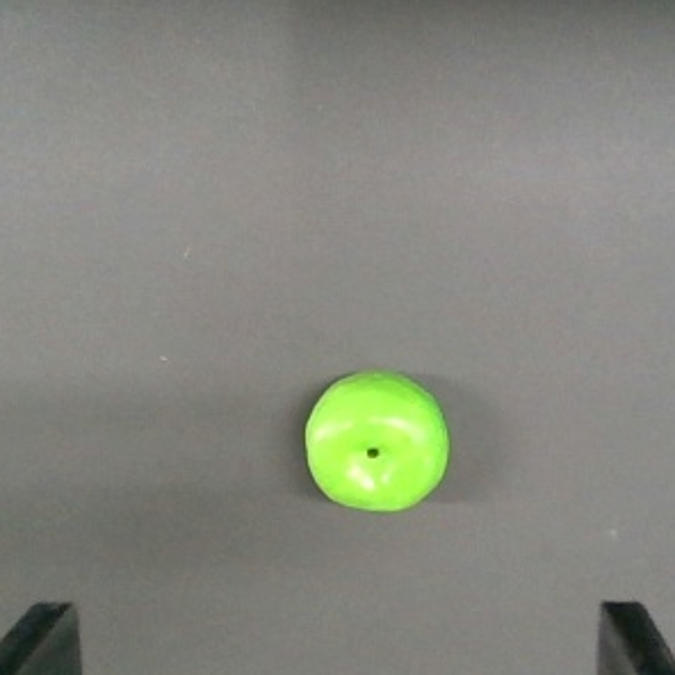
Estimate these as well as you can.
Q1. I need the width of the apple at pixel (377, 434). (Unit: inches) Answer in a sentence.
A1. The estimated width of the apple at pixel (377, 434) is 3.0 inches.

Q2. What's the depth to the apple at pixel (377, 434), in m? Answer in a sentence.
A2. The apple at pixel (377, 434) appears at a camera distance of 0.465 metres.

